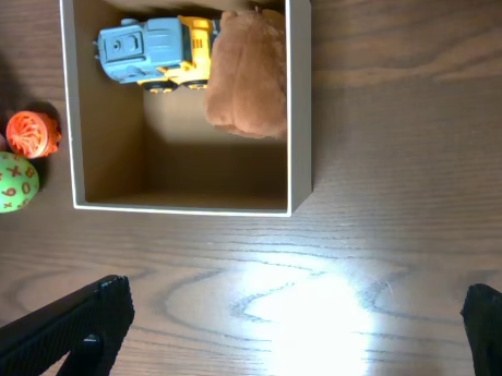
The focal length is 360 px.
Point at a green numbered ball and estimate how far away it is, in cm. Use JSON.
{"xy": [0, 183], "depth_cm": 36.5}
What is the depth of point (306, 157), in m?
0.32
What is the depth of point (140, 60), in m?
0.30
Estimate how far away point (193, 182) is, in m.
0.38
